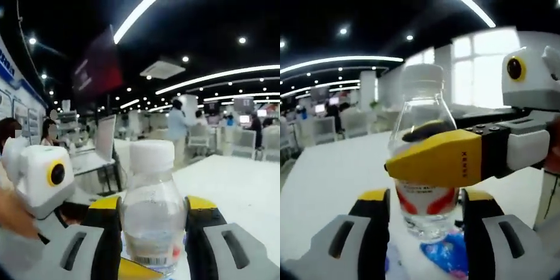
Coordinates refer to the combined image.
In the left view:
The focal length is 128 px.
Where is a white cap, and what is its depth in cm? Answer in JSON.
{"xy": [151, 157], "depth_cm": 7.8}
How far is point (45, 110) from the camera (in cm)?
341.2
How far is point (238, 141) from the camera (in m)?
1.873
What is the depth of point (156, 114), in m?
5.335
